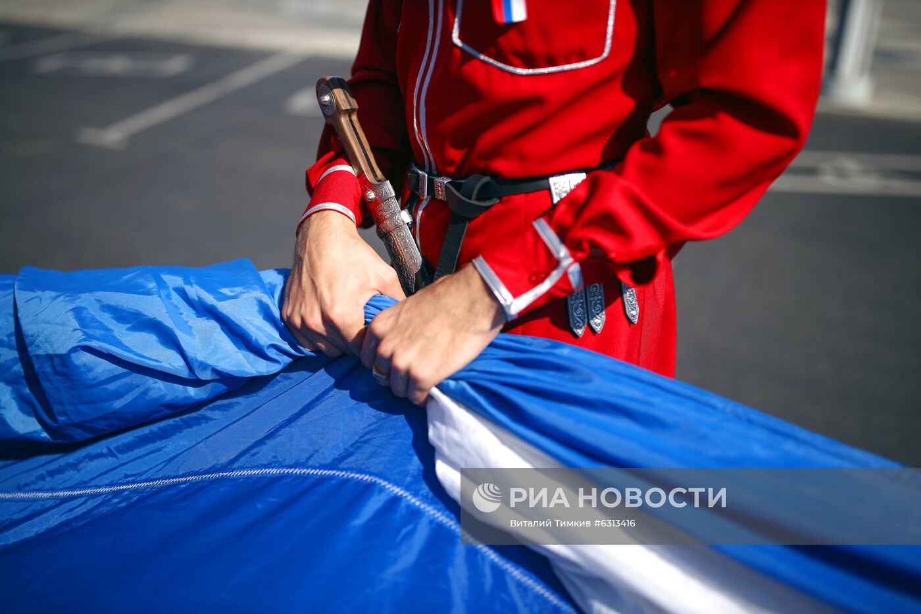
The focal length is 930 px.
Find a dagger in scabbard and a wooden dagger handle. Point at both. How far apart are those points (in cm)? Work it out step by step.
Dagger in scabbard: pixel (372, 181), depth ≈ 82.7 cm
Wooden dagger handle: pixel (347, 124), depth ≈ 82.6 cm
Difference across the image ≈ 5.5 cm
Depth difference = 82.7 - 82.6 = 0.1 cm
Straight-line distance = √(difference across the image² + depth difference²) = √(5.5² + 0.1²) = 5.5 cm
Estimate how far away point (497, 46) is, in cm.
68.8
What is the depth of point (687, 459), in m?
0.607
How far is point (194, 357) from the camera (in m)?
0.762
